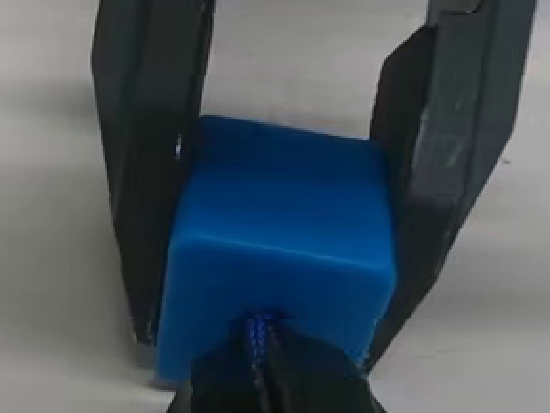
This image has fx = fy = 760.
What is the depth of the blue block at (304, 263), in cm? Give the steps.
Actual size ≈ 2.8 cm
Edges: (168, 246), (396, 276)
Apparent size = √((396 - 168)² + (276 - 246)²) = 230 px
Distance = focal length · actual size / apparent size = 760 · 2.8 / 230 = 9.3 cm
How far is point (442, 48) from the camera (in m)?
0.095
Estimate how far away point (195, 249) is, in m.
0.092
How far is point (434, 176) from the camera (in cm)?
9.5
